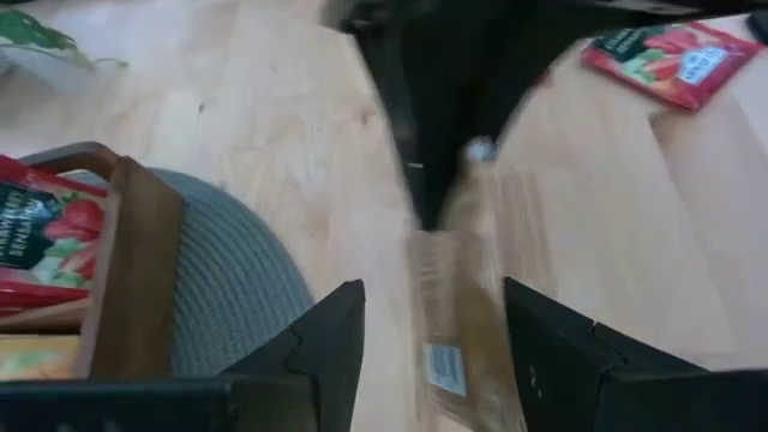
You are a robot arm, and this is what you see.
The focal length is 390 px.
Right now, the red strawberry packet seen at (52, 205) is 0.201 metres from the gripper tips.
